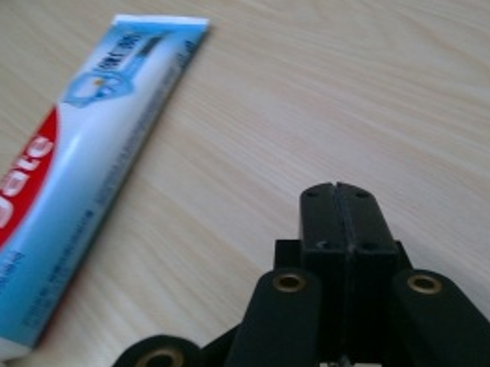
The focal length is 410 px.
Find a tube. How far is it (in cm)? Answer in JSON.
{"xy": [57, 193], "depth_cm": 15.6}
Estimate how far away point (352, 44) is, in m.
0.211
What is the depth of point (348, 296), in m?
0.077
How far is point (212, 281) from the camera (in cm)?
15.6
